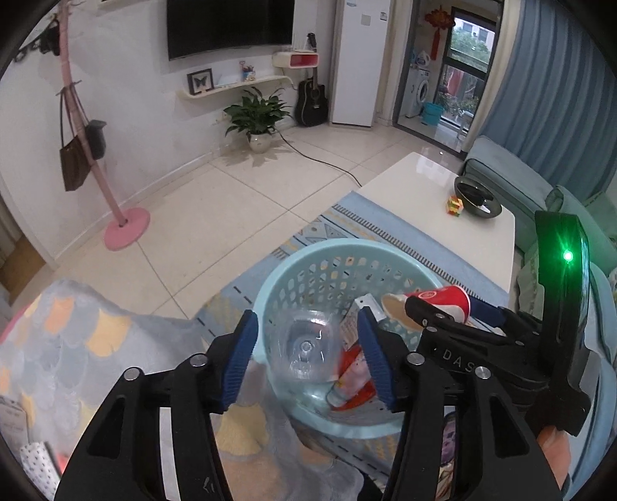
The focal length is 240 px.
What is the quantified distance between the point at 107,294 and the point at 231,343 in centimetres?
130.4

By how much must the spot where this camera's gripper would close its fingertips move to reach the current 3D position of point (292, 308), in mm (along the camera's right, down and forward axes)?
(-23, 46, 224)

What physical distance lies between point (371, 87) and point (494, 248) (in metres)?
1.987

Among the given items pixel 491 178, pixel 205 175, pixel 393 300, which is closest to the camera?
pixel 393 300

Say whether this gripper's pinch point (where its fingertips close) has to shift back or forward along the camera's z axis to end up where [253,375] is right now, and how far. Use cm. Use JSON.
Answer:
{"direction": "forward", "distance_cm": 4.9}

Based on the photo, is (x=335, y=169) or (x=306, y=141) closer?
(x=335, y=169)

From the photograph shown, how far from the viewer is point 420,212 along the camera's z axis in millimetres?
786

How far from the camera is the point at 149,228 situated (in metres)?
1.183

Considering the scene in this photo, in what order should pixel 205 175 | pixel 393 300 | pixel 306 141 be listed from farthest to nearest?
pixel 306 141, pixel 205 175, pixel 393 300

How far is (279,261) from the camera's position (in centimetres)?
61.8

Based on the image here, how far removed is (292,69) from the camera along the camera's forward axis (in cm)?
163.3

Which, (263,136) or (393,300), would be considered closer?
(393,300)

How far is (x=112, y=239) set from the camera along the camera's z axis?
3.548 ft

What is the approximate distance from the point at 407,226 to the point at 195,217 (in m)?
1.118

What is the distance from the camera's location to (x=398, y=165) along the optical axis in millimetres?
983

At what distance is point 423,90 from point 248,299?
3.799 m

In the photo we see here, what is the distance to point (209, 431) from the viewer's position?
48mm

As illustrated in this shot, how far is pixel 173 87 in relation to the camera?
1044 mm

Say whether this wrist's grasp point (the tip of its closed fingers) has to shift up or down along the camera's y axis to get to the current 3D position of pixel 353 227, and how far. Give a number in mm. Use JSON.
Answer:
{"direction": "up", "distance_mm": 121}

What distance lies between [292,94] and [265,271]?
197.6 cm

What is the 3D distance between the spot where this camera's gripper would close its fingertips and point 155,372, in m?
0.123

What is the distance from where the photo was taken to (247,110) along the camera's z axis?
1.419m

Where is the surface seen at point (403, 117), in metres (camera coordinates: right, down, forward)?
(1.327, -1.924, 2.703)

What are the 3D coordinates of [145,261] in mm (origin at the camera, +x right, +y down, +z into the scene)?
(-857, 30, 1043)

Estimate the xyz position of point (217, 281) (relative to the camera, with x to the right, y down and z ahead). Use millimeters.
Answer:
(-409, 114, 1017)

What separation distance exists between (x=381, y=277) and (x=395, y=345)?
0.290m

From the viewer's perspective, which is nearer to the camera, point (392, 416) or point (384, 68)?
point (392, 416)
